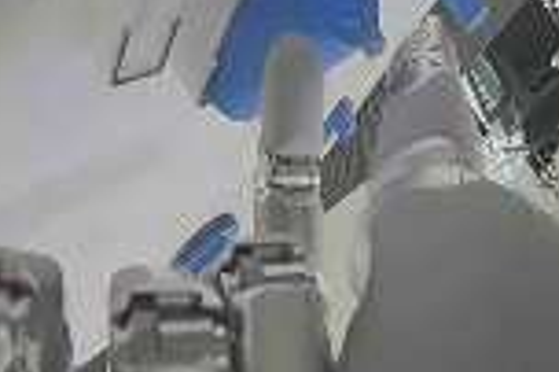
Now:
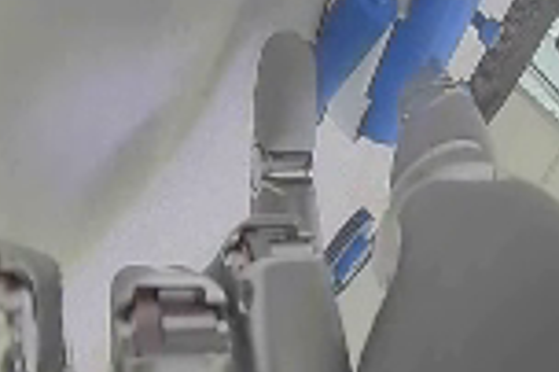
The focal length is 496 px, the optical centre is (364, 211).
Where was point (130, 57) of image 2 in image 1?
out of view
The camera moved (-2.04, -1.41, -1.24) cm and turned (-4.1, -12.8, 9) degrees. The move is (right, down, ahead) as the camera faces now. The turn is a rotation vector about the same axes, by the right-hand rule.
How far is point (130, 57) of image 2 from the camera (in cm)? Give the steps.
In image 1: out of view, so can't triangulate
Depth by eye ≈ 9.4 cm
